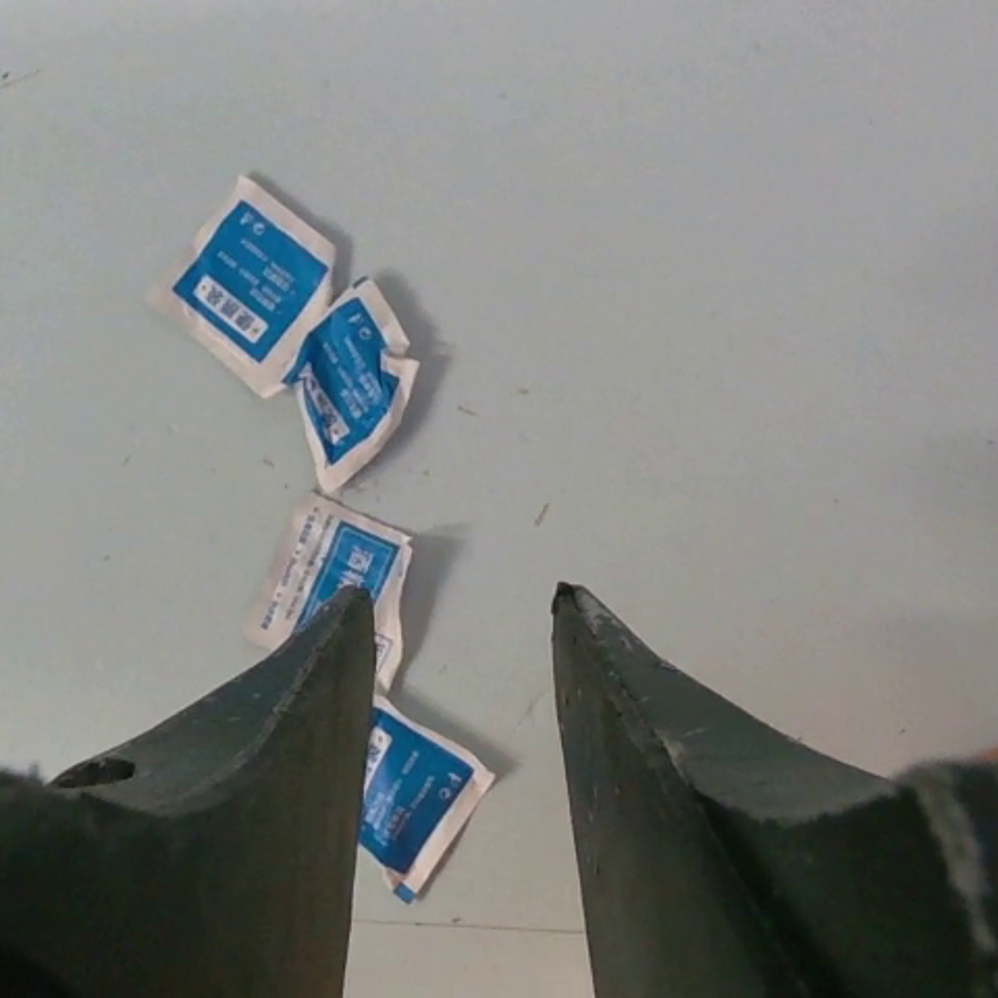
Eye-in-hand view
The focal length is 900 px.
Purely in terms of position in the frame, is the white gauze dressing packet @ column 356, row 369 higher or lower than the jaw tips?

higher

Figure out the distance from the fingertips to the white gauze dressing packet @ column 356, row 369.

about 0.131 m

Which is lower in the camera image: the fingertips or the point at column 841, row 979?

the point at column 841, row 979

